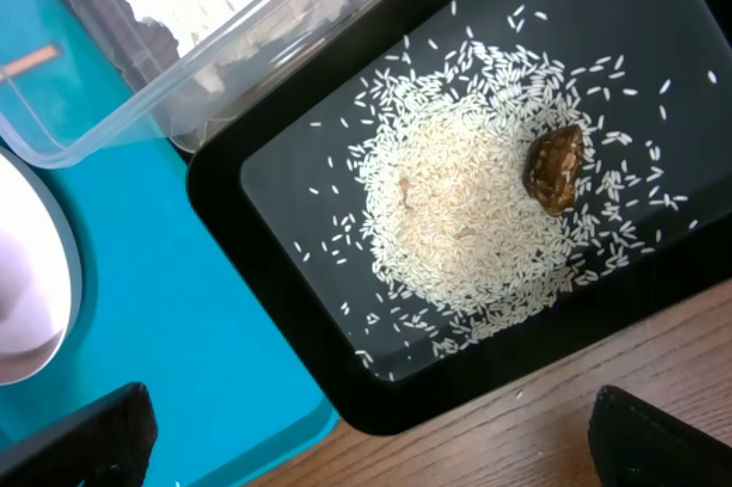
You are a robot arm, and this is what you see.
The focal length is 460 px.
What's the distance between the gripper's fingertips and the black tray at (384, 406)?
Around 19.2 centimeters.
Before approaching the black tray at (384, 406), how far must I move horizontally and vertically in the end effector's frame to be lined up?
Right: 0.8 centimeters / down: 13.3 centimeters.
